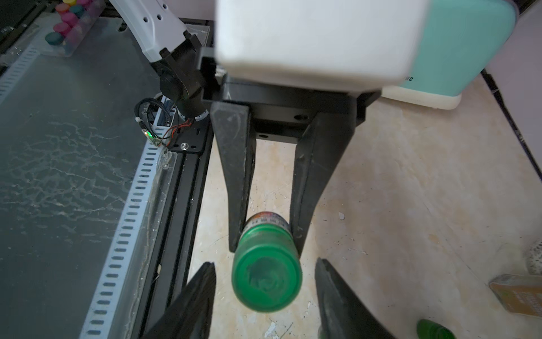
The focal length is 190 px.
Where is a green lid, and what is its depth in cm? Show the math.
Location: (266, 270)
Edges: (231, 276), (299, 260)
Apparent size = sqrt((299 - 231)^2 + (276 - 260)^2) = 70 px
Actual size ≈ 3.2 cm
Depth = focal length * actual size / apparent size = 190 * 3.2 / 70 = 8.7 cm
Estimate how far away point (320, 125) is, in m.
0.095
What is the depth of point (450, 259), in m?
0.331
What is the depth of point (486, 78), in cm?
53.3
